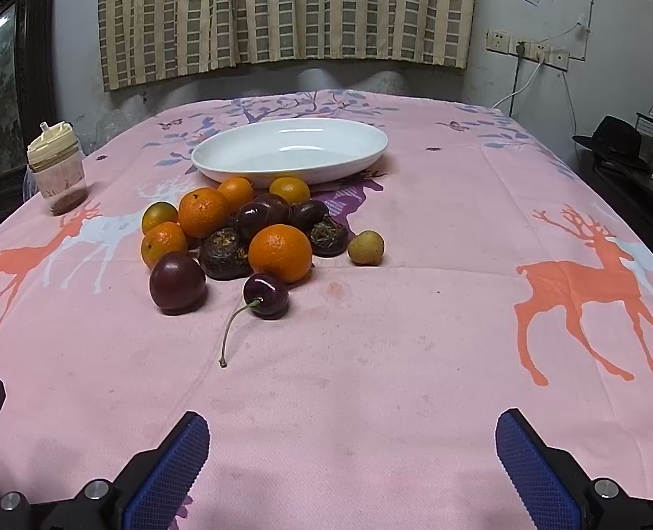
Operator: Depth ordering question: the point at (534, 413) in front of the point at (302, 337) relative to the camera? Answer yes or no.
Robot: yes
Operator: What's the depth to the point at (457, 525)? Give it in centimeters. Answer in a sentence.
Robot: It's about 11.2 cm away.
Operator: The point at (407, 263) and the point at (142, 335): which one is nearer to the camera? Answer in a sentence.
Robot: It's the point at (142, 335).
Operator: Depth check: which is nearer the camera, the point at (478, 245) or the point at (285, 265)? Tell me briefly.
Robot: Closer: the point at (285, 265)
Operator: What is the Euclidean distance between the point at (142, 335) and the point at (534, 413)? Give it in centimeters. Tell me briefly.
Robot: roughly 24.9 cm
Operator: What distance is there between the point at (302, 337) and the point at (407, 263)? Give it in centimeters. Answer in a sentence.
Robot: I'd say 11.1 cm.
